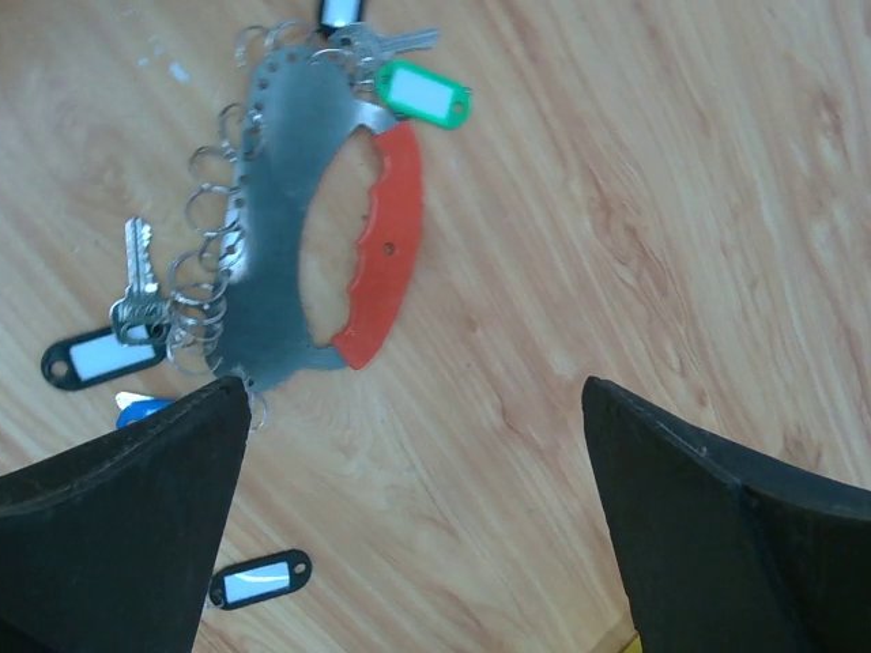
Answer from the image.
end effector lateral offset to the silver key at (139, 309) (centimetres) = 11.1 left
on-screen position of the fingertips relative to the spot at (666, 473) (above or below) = above
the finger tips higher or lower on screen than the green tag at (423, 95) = lower
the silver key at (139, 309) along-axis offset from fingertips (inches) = 3.0
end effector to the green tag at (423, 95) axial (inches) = 6.9
